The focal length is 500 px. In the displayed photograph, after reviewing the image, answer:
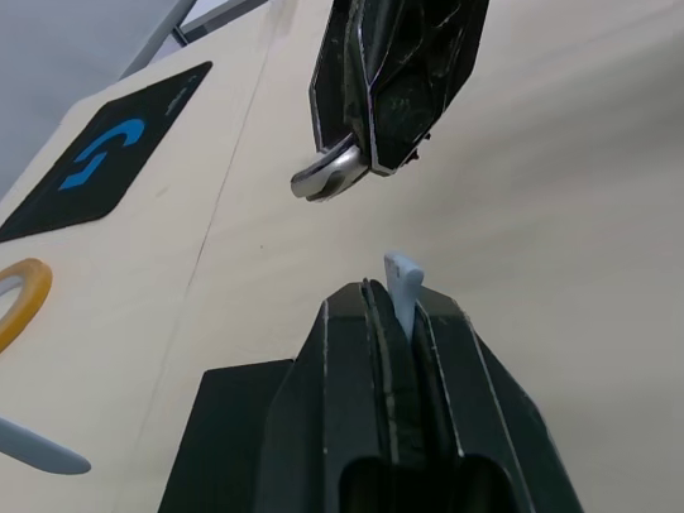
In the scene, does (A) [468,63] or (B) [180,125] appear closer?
(A) [468,63]

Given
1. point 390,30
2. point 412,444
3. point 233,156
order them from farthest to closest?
point 233,156 > point 390,30 > point 412,444

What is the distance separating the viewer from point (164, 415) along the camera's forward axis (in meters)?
0.276

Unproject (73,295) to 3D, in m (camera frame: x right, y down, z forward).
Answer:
(-0.228, 0.033, 0.421)

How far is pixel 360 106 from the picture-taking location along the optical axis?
0.099 m

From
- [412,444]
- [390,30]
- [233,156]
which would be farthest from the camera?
[233,156]

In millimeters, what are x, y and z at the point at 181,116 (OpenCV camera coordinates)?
(-181, -156, 560)

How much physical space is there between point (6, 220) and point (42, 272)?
23.7 centimetres

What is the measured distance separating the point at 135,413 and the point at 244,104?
0.322 m

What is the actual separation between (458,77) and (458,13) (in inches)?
0.47

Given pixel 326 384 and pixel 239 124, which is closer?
pixel 326 384

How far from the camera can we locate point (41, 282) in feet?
1.455

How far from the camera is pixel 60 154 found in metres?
0.693

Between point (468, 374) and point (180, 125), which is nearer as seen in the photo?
point (468, 374)

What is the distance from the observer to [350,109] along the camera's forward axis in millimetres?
103

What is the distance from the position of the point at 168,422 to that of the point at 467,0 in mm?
254

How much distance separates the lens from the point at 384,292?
0.275 ft

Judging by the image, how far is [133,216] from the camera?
1.504 ft

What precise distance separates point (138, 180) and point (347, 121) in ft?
1.489

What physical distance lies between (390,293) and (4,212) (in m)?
0.738

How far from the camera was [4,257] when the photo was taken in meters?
0.557

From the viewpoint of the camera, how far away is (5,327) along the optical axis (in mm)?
415

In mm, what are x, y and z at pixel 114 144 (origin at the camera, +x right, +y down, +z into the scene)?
(-277, -135, 607)
